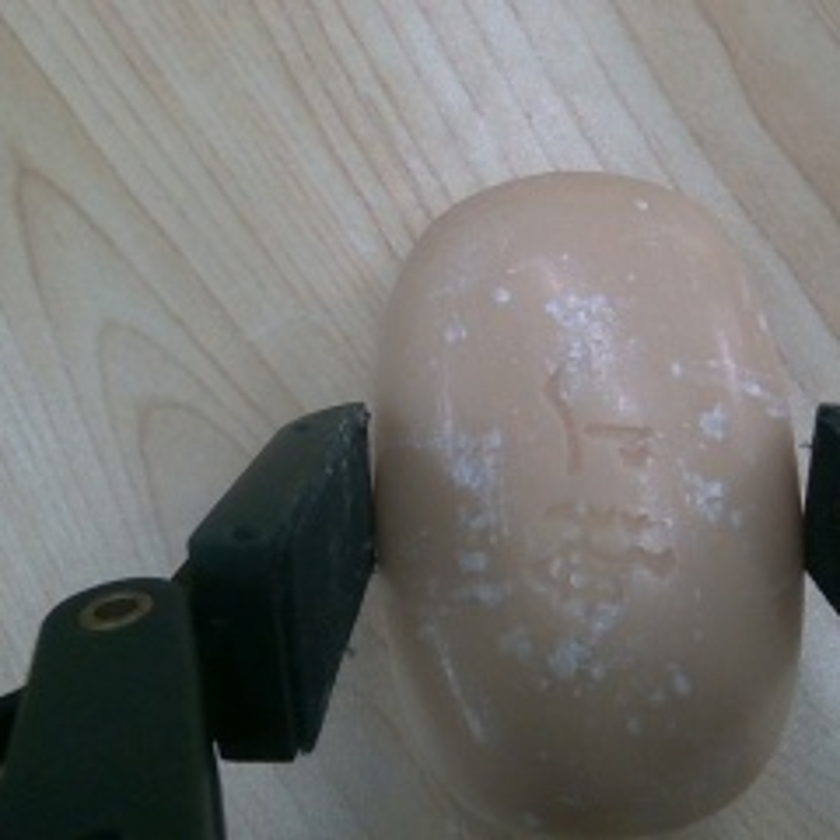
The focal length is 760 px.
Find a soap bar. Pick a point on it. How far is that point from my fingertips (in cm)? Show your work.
Where the fingertips would meet: at (590, 463), depth ~ 11.2 cm
Soap bar: at (586, 481), depth ~ 8.0 cm
Forward = object depth - fingertip depth = 8.0 - 11.2 = -3.2 cm
Right of the fingertips ~ -0.3 cm
Down from the fingertips ~ 0.0 cm
Straight-line distance = sqrt(forward**2 + right**2 + down**2) = sqrt((-3.2)**2 + (-0.3)**2 + 0.0**2) = 3.2 cm
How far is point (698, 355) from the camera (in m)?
0.084
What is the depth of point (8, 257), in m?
0.126
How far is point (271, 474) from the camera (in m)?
0.077
